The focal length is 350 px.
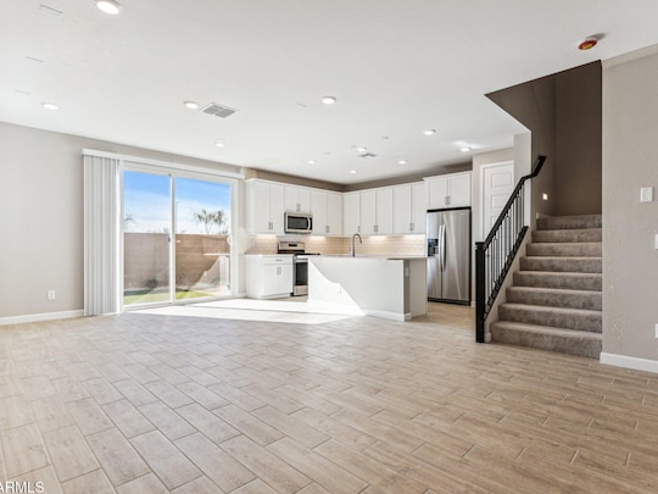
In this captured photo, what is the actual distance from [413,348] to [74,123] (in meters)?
5.44

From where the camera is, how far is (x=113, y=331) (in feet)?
15.4

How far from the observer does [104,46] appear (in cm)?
313

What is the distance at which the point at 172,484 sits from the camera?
5.39ft

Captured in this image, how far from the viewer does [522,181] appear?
16.6 ft

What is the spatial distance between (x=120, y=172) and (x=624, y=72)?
687 centimetres

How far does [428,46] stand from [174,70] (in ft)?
7.87

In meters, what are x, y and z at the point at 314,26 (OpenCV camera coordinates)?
(-0.10, -1.70, 2.75)

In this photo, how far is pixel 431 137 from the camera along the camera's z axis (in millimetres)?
5544

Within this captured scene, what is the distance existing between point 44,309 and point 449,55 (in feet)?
20.7

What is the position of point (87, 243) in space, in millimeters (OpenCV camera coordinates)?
(-3773, -55, 5714)

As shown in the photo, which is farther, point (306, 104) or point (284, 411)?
point (306, 104)

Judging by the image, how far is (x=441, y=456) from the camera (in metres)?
1.79

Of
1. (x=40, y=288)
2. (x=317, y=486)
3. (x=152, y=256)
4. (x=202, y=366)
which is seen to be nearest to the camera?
(x=317, y=486)

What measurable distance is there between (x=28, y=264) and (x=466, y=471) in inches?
244

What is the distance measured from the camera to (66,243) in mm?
5589

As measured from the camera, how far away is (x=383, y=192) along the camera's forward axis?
27.8 ft

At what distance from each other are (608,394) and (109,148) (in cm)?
719

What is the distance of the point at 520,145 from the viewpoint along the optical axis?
5.25 metres

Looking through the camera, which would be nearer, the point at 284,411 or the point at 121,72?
the point at 284,411

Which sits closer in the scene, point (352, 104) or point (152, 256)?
point (352, 104)

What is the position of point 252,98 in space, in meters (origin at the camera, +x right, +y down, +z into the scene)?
(-0.87, -1.72, 4.14)

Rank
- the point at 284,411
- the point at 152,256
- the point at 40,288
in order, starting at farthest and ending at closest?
1. the point at 152,256
2. the point at 40,288
3. the point at 284,411
